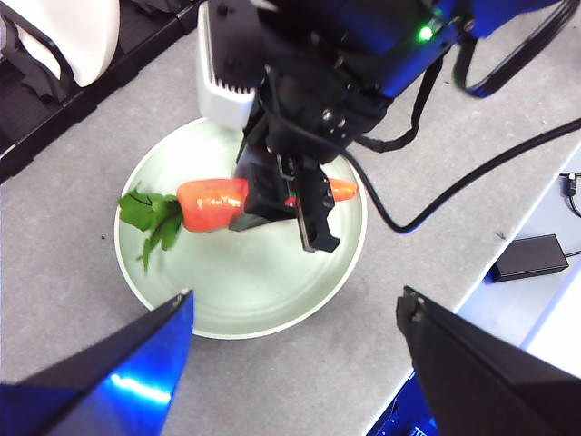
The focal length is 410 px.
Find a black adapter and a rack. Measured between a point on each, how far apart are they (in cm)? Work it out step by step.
Black adapter: pixel (531, 257), depth ≈ 109.3 cm
Rack: pixel (54, 101), depth ≈ 39.9 cm
Gap in the image plane ≈ 87.7 cm
Depth gap = 109.3 − 39.9 = 69.4 cm
Straight-line distance = √(gap in the image plane² + depth gap²) = √(87.7² + 69.4²) = 111.8 cm
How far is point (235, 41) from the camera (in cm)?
18.0
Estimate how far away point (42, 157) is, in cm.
39.2
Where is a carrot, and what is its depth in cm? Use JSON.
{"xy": [211, 203], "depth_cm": 29.6}
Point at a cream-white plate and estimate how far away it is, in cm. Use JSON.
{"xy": [83, 37], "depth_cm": 38.0}
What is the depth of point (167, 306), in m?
0.115
